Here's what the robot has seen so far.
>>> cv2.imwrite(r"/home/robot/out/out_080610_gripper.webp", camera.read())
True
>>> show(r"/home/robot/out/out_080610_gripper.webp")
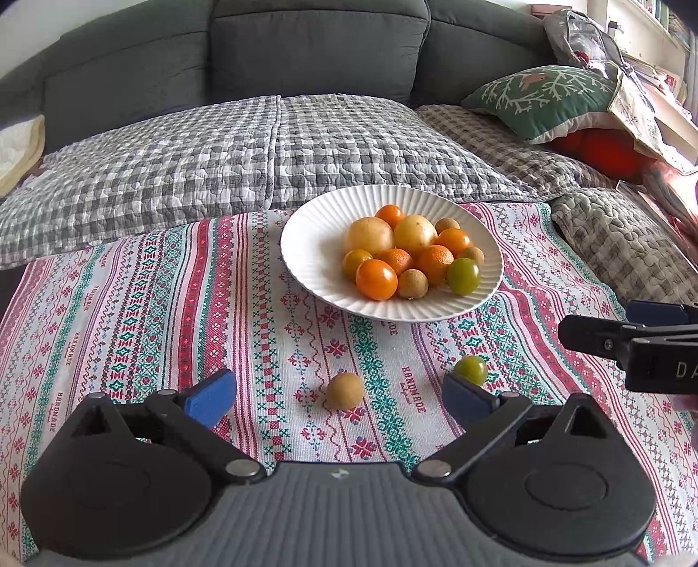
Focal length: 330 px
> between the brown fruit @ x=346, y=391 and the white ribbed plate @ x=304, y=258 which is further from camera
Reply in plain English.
The white ribbed plate is further.
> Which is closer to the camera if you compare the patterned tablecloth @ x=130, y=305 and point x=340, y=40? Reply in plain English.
That would be the patterned tablecloth @ x=130, y=305.
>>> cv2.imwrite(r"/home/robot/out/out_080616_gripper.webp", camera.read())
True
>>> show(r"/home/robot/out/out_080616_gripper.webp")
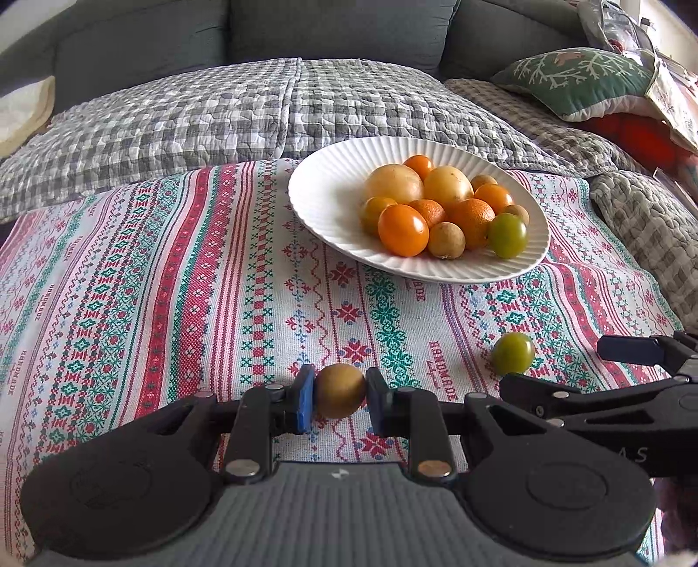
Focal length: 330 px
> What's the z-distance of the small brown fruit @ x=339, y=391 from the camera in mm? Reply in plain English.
It's 134 millimeters away.
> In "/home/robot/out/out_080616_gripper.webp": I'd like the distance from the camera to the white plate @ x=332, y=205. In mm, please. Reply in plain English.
249 millimeters from the camera.
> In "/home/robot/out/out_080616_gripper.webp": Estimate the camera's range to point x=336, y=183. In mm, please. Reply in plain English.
Depth: 271 millimeters.
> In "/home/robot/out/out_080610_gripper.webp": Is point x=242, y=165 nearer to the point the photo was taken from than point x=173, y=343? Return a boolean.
false
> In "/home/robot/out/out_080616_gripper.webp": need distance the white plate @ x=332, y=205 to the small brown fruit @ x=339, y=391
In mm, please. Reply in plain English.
Roughly 161 millimeters.
